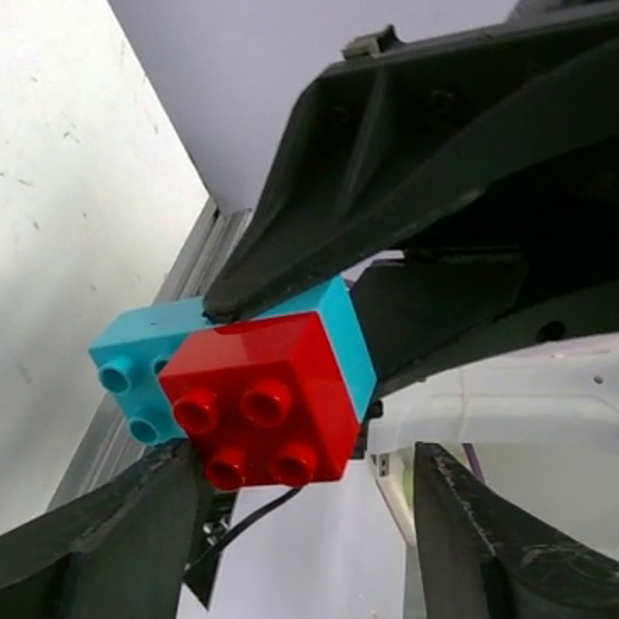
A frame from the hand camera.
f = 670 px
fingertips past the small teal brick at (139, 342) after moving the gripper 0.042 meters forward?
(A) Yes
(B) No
A
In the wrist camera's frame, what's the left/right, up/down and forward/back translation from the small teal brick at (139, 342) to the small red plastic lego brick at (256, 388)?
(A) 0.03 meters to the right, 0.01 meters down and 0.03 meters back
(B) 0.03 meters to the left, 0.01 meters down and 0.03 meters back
A
